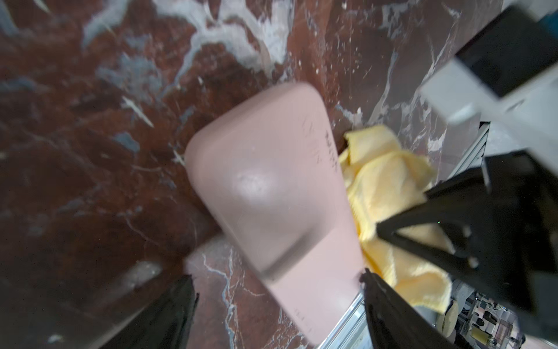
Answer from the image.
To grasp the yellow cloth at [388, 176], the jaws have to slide right.
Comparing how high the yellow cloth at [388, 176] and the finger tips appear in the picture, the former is higher.
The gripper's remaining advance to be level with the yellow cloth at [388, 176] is 74mm.
